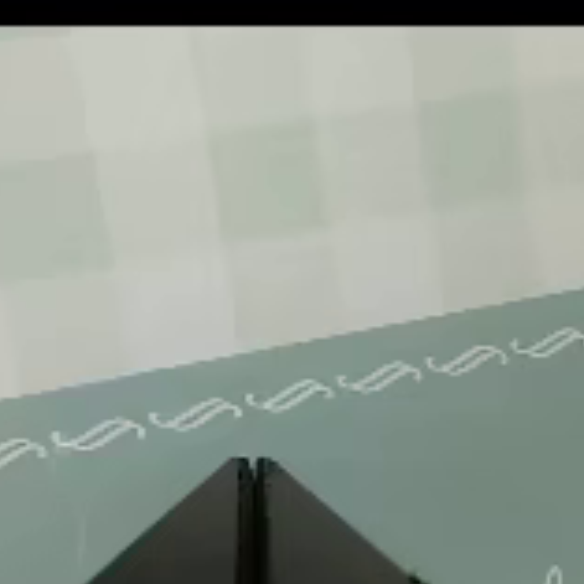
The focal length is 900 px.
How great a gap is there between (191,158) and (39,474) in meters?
0.122

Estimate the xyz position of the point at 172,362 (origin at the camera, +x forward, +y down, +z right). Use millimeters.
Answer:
(314, 25, -42)

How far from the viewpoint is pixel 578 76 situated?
1.138ft

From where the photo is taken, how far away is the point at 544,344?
1.132 feet

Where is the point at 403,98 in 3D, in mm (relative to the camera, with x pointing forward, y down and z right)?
(332, -70, 40)

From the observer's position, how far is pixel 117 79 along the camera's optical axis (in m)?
0.309

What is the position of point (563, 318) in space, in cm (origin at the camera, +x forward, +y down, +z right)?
(34.7, 1.0, 10.4)

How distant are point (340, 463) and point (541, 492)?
82 mm

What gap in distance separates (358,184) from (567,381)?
0.112 metres

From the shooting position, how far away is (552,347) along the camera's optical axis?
13.61 inches

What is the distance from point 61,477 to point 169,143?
0.122 meters

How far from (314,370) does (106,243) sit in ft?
0.285

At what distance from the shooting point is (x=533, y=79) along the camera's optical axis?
0.343 m

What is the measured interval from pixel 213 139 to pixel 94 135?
0.041 metres

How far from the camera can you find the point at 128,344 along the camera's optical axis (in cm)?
31.0

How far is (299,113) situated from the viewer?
1.061 feet

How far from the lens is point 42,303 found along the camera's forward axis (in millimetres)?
304

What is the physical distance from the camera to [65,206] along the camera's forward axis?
306 mm
